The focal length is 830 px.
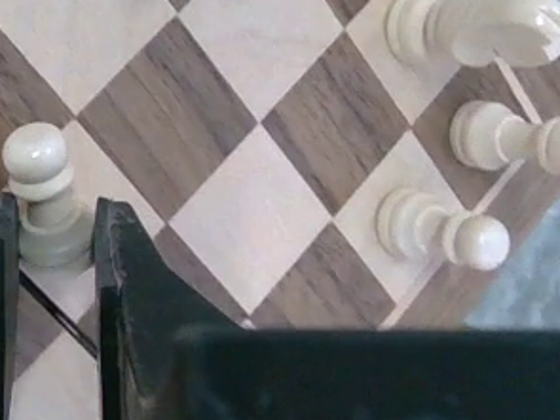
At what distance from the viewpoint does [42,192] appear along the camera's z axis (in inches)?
5.41

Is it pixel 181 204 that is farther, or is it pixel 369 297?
pixel 369 297

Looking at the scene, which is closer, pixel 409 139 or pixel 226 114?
pixel 226 114

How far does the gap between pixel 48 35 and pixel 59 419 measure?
7.7 cm

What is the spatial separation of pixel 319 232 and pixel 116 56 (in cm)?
6.5

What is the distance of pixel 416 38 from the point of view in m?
0.19

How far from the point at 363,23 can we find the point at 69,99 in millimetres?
73

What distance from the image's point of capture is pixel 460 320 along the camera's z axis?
0.23 metres

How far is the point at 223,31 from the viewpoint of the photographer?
0.560ft

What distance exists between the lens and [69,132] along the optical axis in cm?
15.5

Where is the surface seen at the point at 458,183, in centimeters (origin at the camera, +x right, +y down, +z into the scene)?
(4.2, -0.7, 21.8)

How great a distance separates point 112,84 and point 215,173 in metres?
0.03

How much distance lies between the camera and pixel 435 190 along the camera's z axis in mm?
214

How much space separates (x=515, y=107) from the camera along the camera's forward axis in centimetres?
22.4

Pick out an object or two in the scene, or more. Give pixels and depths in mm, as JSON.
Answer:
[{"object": "light pawn", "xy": [40, 185], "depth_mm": 137}]

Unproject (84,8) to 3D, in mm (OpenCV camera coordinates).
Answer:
(-37, -38, 152)

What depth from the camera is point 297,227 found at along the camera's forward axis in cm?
19.1

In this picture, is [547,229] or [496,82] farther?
[547,229]
